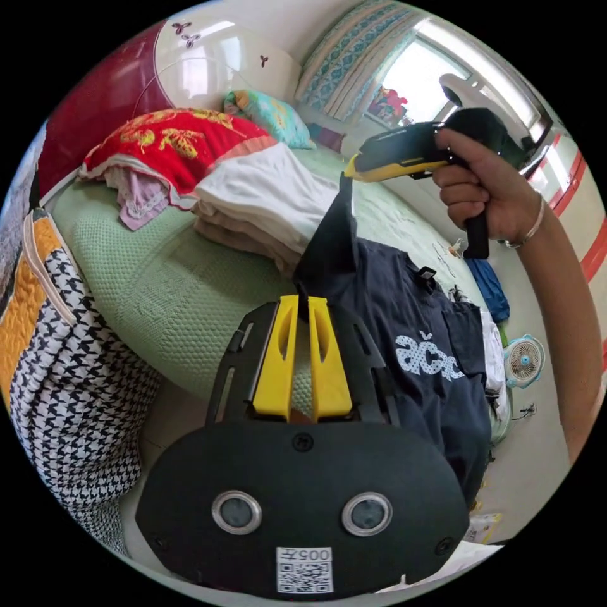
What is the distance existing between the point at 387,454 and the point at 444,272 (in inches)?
39.63

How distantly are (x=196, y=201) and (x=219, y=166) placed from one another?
0.398 feet

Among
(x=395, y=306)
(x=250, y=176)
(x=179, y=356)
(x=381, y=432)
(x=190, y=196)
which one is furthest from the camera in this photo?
(x=395, y=306)

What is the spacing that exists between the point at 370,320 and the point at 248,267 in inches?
9.68

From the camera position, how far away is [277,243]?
0.261 meters

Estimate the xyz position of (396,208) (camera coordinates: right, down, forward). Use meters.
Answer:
(0.603, -0.657, 0.992)

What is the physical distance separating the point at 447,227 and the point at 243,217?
2.187m

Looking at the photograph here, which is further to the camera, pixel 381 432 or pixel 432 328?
pixel 432 328

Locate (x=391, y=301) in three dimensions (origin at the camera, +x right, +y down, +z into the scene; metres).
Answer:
(0.206, -0.014, 0.401)

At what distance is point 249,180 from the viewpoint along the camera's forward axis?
9.53 inches

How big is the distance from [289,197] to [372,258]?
0.254m

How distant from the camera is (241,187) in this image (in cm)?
22.5

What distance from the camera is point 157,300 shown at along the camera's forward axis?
19.5 cm

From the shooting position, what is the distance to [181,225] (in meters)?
0.252

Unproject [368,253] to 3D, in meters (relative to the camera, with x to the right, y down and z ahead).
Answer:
(0.145, -0.126, 0.392)

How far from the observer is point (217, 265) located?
0.258m

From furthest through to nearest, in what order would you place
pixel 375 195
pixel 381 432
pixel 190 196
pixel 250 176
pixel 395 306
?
1. pixel 375 195
2. pixel 395 306
3. pixel 190 196
4. pixel 250 176
5. pixel 381 432

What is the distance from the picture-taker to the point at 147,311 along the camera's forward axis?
0.607 ft

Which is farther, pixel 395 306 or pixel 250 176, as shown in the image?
pixel 395 306

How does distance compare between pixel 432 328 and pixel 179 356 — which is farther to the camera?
pixel 432 328

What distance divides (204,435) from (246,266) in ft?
0.885

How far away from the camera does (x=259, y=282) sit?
0.281m

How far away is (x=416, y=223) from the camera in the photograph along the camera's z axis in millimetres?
1100
